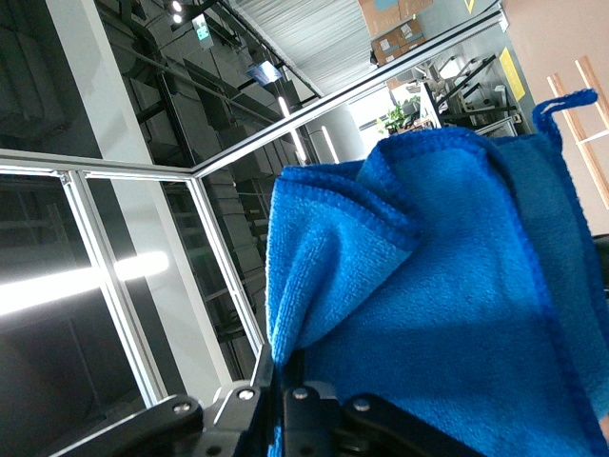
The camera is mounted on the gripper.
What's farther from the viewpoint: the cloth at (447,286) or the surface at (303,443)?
The cloth at (447,286)
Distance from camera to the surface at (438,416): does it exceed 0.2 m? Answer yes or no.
No
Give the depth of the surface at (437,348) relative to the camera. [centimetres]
14.2 cm
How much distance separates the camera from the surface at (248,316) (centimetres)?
136.7 cm
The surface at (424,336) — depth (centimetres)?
14.3 cm
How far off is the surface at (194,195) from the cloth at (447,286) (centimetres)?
130.4 cm
